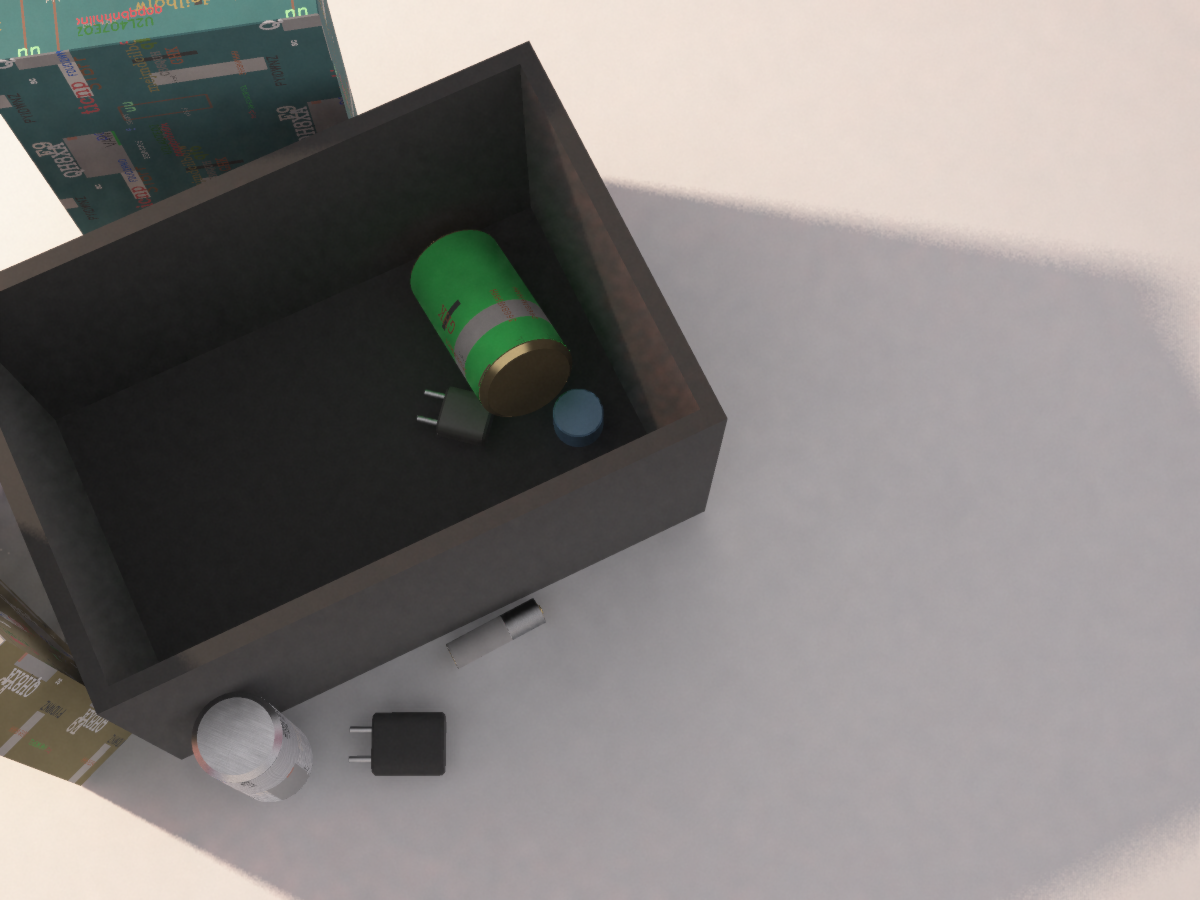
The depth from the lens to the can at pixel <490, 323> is 121 centimetres.
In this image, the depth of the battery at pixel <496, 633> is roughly 124 centimetres.
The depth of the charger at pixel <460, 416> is 127 centimetres.
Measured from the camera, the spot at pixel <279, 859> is 122 centimetres away.
